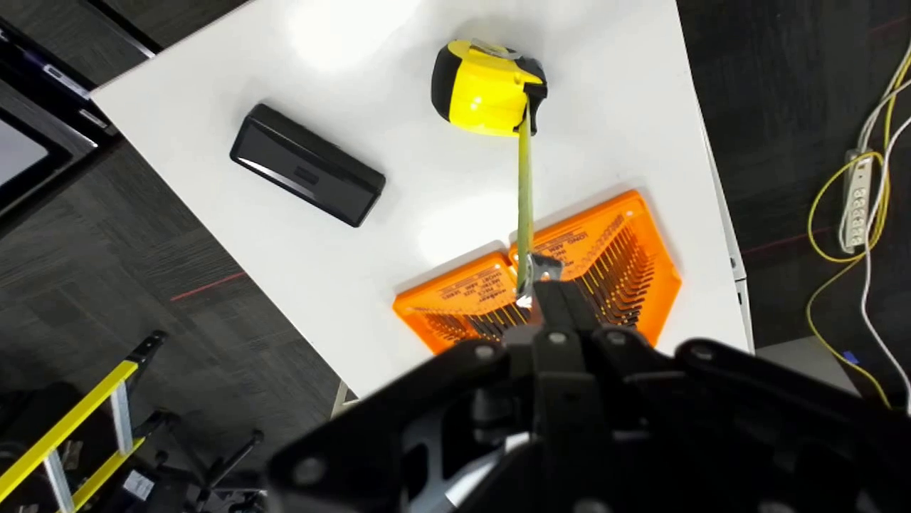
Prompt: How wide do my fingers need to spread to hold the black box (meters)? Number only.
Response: 0.053

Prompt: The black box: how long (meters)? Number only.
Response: 0.120

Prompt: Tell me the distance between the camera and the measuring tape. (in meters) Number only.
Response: 0.333

